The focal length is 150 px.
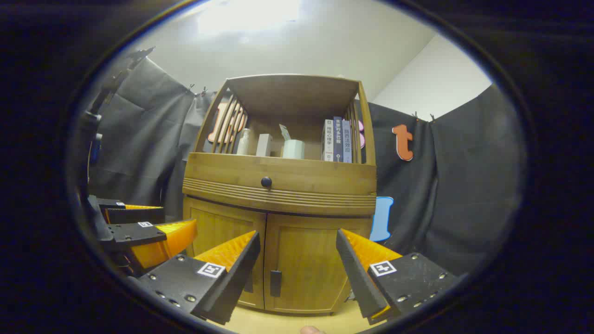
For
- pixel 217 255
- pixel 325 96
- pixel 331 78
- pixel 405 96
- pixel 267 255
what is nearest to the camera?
pixel 217 255

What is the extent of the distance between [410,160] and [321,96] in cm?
81.3

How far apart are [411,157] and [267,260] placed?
1.078 metres

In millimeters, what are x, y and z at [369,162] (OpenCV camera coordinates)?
(188, -25, 355)

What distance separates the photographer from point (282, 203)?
0.316 meters

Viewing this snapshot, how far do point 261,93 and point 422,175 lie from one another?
1092mm

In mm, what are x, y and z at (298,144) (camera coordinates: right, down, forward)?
(2, -96, 476)

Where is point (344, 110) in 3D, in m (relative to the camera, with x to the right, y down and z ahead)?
(0.217, -0.315, 0.609)

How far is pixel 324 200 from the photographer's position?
12.39 inches

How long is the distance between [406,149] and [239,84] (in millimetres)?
1093

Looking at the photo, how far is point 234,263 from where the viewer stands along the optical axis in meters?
0.078

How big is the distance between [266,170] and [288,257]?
246mm

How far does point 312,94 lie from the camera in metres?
0.548

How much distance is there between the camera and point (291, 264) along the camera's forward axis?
0.296m

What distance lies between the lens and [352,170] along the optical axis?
0.330m

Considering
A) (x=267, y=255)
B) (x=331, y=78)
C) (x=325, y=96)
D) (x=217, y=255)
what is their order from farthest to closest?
1. (x=325, y=96)
2. (x=331, y=78)
3. (x=267, y=255)
4. (x=217, y=255)

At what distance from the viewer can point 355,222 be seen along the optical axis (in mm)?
308

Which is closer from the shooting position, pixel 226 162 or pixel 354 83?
pixel 226 162

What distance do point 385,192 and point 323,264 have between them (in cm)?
77.9

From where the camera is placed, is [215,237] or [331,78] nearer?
[215,237]

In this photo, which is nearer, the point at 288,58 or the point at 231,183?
the point at 231,183

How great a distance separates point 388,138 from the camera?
862 millimetres

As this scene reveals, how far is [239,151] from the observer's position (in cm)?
57.0
